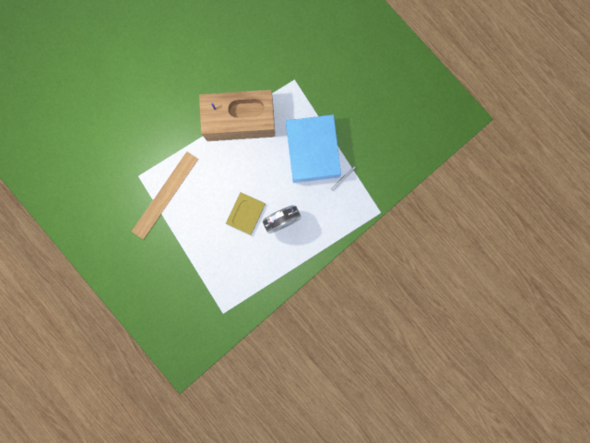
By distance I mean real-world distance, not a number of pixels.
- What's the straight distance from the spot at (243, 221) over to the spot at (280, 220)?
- 11.7 cm
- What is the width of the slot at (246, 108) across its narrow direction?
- 4.1 cm
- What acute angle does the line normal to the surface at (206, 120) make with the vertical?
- 0 degrees
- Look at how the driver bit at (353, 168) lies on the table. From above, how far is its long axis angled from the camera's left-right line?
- 45 degrees
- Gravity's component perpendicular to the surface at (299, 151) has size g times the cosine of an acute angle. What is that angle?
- 0 degrees
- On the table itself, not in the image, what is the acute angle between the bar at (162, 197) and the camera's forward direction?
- 30 degrees
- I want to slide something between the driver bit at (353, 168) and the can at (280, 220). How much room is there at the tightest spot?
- 9.7 cm
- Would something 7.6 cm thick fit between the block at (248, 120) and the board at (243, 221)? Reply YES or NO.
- YES
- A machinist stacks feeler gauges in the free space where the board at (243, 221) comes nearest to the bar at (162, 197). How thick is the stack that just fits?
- 12.6 cm
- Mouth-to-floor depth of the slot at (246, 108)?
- 2.9 cm
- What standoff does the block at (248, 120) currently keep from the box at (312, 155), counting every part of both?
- 2.6 cm
